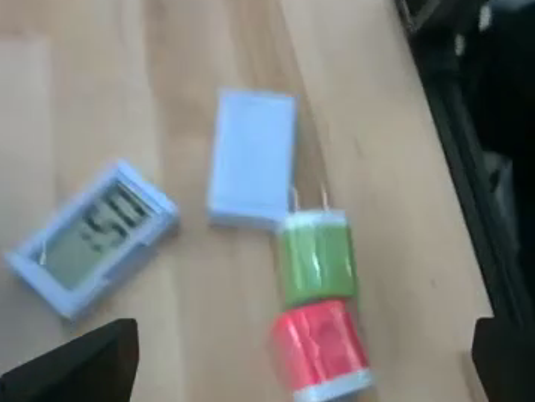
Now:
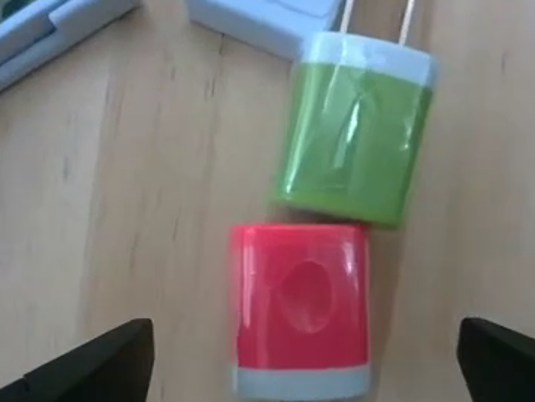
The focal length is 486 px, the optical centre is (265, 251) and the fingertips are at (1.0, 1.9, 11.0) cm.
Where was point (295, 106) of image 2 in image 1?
[287, 251]
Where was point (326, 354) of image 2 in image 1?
[349, 364]
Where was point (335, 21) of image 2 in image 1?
[290, 207]
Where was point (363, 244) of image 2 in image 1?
[345, 308]
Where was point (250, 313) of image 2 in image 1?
[303, 354]
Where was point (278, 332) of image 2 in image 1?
[321, 360]
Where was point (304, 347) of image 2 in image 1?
[336, 364]
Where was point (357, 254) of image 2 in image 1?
[345, 312]
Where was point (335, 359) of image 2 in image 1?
[354, 365]
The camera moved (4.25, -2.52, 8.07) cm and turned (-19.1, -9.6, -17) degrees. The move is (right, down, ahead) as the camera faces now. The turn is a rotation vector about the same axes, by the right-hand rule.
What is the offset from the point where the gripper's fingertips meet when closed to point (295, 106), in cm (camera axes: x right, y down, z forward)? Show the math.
Same point in image 1: (287, 251)
Lens distortion: small
With the camera's turn undone = (287, 251) rotated by (19.1, 9.6, 17) degrees = (397, 103)
Parallax in x = 397 - 295 = 102 px
Pixels from centre = 397 - 265 = 132 px
Depth = (focal length * move right - pixels from centre * move ahead) / parallax = (486 * 4.25 - 132 * 8.07) / 102 = (2065.5 - 1065.24) / 102 = 1000.26 / 102 = 9.8 cm
Right of the camera = (x - centre x) * depth / focal length = (295 - 265) * 9.8 / 486 = 0.6 cm
Down from the camera = (y - centre y) * depth / focal length = (106 - 251) * 9.8 / 486 = -2.9 cm
Offset = (right, down, depth) - fingertips = (0.6, -2.9, 9.8) - (1.0, 1.9, 11.0) = (-0.4, -4.8, -1.2) cm
Between the fingers? no
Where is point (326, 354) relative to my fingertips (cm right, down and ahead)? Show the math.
Same point in image 1: (349, 364)
Lens distortion: small
With the camera's turn undone = (349, 364) rotated by (19.1, 9.6, 17) degrees = (418, 235)
Parallax in y = 235 - 354 = -119 px
Pixels from centre = 235 - 251 = -16 px
Depth = (focal length * move down - pixels from centre * move ahead) / parallax = (486 * (-2.52) - (-16) * 8.07) / (-119) = (-1224.72 - (-129.12)) / (-119) = -1095.6 / (-119) = 9.2 cm
Right of the camera = (x - centre x) * depth / focal length = (326 - 265) * 9.2 / 486 = 1.2 cm
Down from the camera = (y - centre y) * depth / focal length = (354 - 251) * 9.2 / 486 = 1.9 cm
Offset = (right, down, depth) - fingertips = (1.2, 1.9, 9.2) - (1.0, 1.9, 11.0) = (0.2, 0.0, -1.8) cm
Between the fingers? yes
